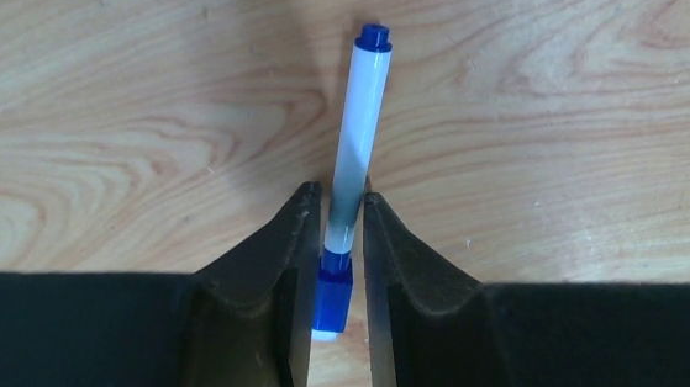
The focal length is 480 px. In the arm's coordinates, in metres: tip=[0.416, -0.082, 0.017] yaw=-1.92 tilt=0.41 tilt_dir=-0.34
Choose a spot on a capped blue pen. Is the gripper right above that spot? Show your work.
Capped blue pen: pixel (356, 123)
Going straight down, the gripper lands at: (339, 196)
Gap right in the picture: about 0.005 m
Gap up in the picture: about 0.027 m
Picture right, in the arm's axes = (cos(yaw), sin(yaw)) = (cos(-1.92), sin(-1.92)) = (-0.342, -0.940)
Picture up, in the arm's axes = (-sin(yaw), cos(yaw)) = (0.940, -0.342)
Move = gap right * picture right + gap up * picture up = 0.005 * (-0.342, -0.940) + 0.027 * (0.940, -0.342) = (0.024, -0.014) m
Goal = tip + move = (0.416, -0.082) + (0.024, -0.014) = (0.440, -0.096) m
Distance to move = sqrt(0.024^2 + (-0.014)^2) = 0.028 m
Lined up (within 0.02 m)? 0.028 >= 0.02, so no
